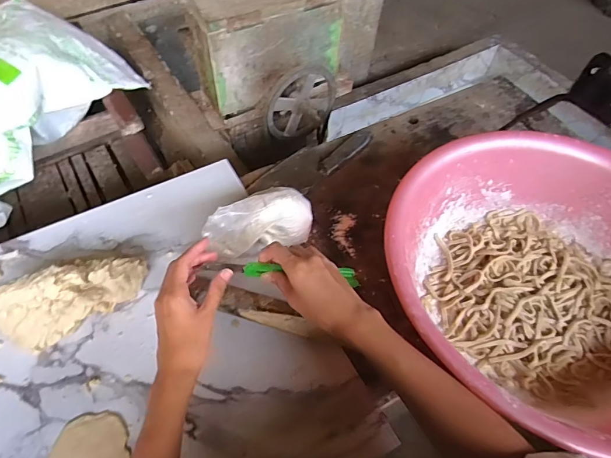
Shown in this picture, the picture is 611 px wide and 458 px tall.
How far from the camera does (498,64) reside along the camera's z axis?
6.892ft

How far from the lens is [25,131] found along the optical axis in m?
0.884

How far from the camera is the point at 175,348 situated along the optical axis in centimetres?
37.7

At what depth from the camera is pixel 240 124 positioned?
1006 millimetres

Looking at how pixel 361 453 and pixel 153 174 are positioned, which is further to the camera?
pixel 153 174

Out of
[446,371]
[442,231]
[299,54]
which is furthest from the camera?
[299,54]

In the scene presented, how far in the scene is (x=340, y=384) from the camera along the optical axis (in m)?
0.471

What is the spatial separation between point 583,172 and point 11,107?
1078mm

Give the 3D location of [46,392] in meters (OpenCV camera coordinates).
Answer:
(-0.306, 0.193, 0.468)

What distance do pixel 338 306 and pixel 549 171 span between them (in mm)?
406

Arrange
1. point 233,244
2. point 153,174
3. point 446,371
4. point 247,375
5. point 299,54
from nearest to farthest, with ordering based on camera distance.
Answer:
point 446,371 < point 247,375 < point 233,244 < point 299,54 < point 153,174

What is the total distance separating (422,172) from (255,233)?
0.238 metres

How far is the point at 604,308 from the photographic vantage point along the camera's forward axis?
1.772ft

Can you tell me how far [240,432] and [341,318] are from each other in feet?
0.605

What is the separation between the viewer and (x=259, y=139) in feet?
3.451

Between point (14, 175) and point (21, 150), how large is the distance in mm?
60

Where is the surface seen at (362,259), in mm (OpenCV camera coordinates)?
(83, 46, 589)

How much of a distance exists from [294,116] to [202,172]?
404 mm

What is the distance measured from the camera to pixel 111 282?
49.9 cm

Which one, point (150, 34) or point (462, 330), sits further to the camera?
point (150, 34)

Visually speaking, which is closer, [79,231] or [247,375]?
[247,375]

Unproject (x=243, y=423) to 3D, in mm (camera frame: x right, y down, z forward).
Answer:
(-71, 222, 452)

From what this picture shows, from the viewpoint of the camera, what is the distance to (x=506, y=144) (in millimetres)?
572
